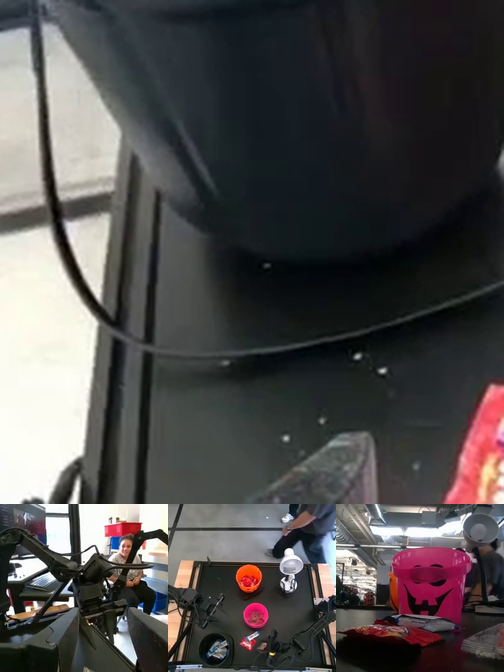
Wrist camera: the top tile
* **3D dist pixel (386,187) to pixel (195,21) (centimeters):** 8.6
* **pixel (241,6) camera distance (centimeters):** 23.3
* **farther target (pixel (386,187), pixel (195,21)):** pixel (386,187)
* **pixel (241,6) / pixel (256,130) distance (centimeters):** 4.5
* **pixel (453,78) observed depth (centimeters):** 27.1
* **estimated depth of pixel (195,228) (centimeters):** 34.1
